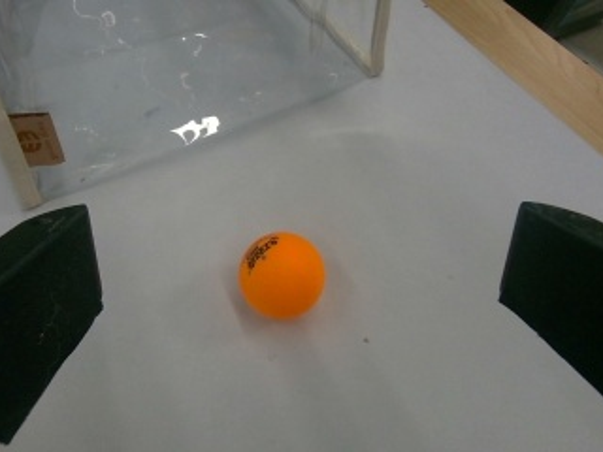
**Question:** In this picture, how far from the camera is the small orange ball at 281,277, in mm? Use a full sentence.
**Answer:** The estimated depth of the small orange ball at 281,277 from the camera is 177 mm.

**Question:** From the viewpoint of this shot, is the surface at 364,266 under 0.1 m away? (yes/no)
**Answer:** no

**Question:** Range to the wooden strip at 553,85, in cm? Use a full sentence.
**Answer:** In this image, the depth of the wooden strip at 553,85 is roughly 33.8 cm.

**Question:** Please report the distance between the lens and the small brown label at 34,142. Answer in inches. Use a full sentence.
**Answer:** From where the picture was taken, the small brown label at 34,142 is about 7.5 in away.

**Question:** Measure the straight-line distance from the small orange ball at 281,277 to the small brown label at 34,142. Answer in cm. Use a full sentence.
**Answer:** The segment joining the small orange ball at 281,277 and the small brown label at 34,142 has a length of 13.9 cm.

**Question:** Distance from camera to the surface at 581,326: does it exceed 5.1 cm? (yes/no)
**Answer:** yes

